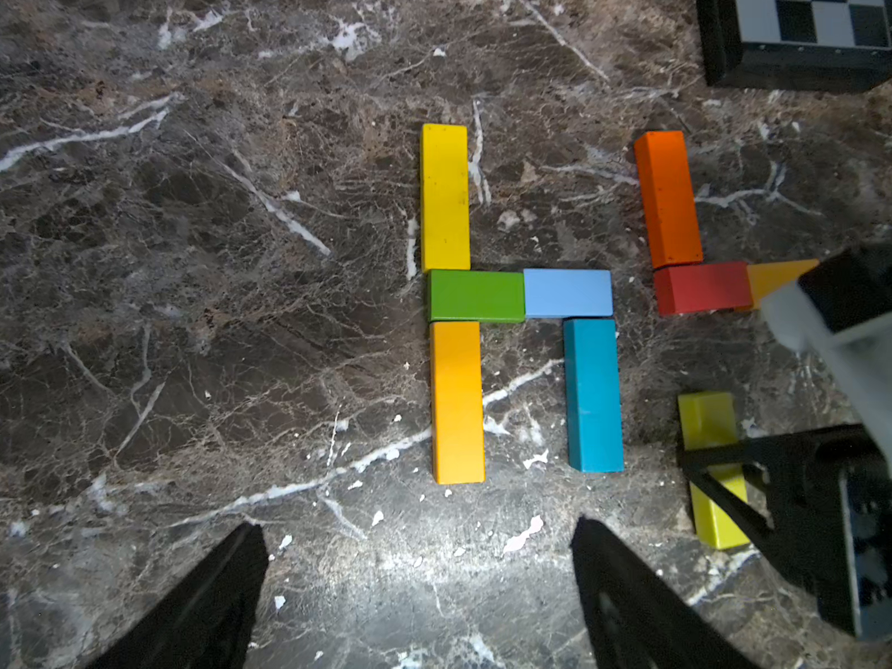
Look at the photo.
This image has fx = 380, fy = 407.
What is the lateral distance, with direction, from the gripper tips to the red bar near (701, 288)?
1: 0.20 m to the left
2: 0.20 m to the right
2
What is the lateral distance, with direction, from the gripper tips to the yellow bar near (445, 196)?
1: 0.02 m to the right
2: 0.02 m to the left
1
What is the lateral distance, with direction, from the gripper tips to the green bar near (477, 296)?
1: 0.04 m to the right
2: 0.04 m to the left
1
What is the lateral distance, with direction, from the gripper tips to the amber bar near (457, 402)?
1: 0.03 m to the right
2: 0.03 m to the left
1
What is the lateral distance, with direction, from the gripper tips to the light blue bar near (567, 292)?
1: 0.10 m to the right
2: 0.10 m to the left
1
in gripper-cam coordinates, is the yellow bar near (445, 196) an up move or a down move?
1: down
2: up
2
